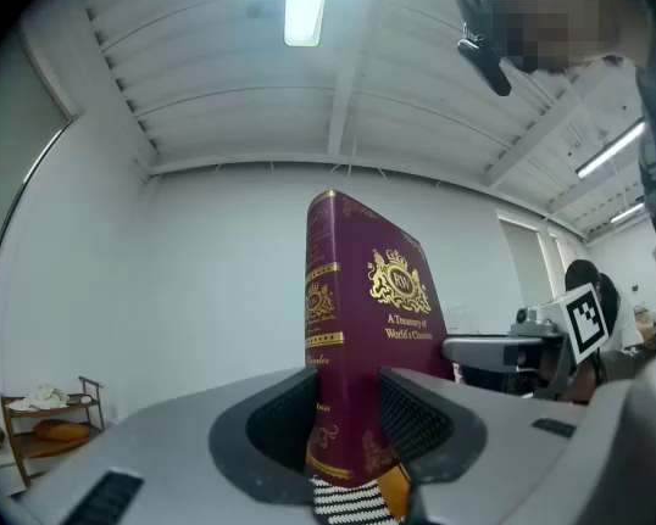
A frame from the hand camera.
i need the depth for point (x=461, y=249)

1.52 m

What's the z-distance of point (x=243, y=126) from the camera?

1.34 m

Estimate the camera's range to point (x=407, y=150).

1.56 m

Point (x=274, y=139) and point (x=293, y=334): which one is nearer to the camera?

Point (x=293, y=334)

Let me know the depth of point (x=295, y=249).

1.37 m

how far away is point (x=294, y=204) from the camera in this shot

1.50 m

